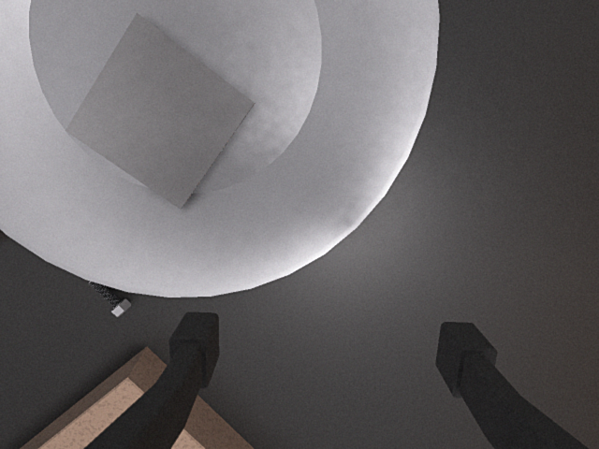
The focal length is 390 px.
- In gripper-forward terms, how far away is the bolt at (111, 298) from the tips? [mm] Number only.
= 92
- Shift needed to aim at the plate at (269, 174), excluding any forward motion? [mm] Number only. Use signs: + is left and up.
= [24, 36]
- Relative to my fingertips, how far to the side is the tile at (159, 112)? [mm] Number only. Use signs: + is left.
= 75
- Which one, up or down in the camera frame, makes the tool point straight at the tile at (159, 112)?
= up
